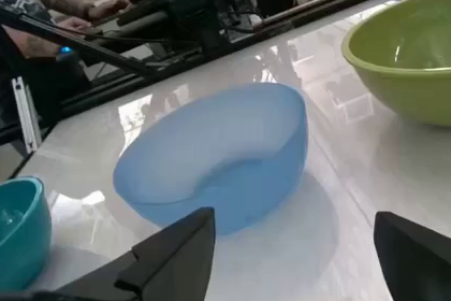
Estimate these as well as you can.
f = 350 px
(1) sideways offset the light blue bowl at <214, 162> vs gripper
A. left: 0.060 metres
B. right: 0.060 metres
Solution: A
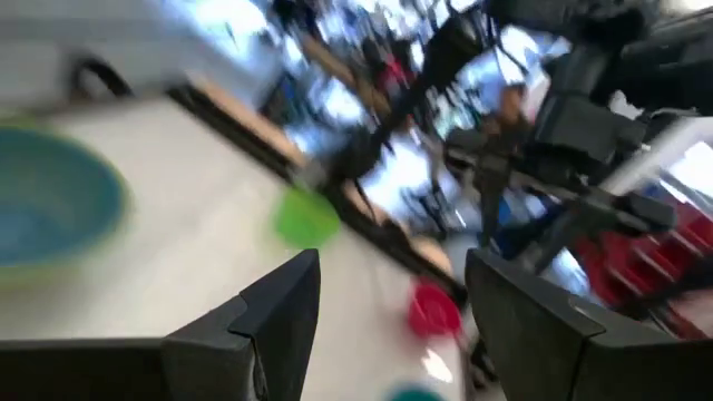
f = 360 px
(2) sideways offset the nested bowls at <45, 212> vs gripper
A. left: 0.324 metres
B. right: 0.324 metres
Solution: A
